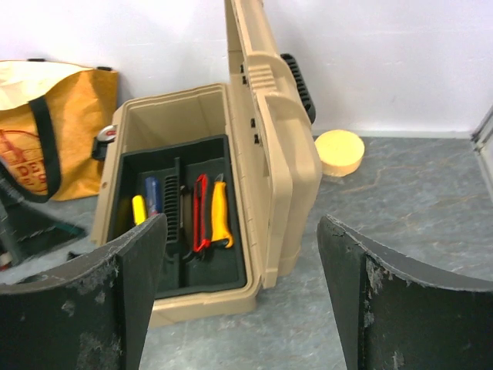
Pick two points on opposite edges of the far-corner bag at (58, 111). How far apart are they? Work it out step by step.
Actual span: about 31.9 cm
Endpoints: (58, 62), (58, 200)
Apparent span = 200 - 62 = 138 px
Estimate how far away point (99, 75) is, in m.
0.68
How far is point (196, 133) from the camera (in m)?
0.71
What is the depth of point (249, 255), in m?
0.41
